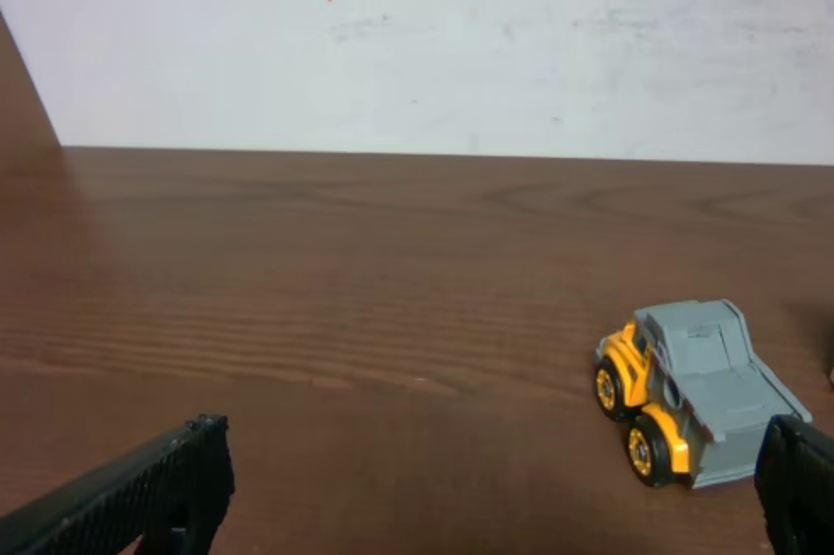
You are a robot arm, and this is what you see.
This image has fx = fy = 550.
**gripper has to go left to reach the truck? (yes/no)**
No.

**How far does the hand have to reach forward to get level with the truck in centimetres?**
12.4

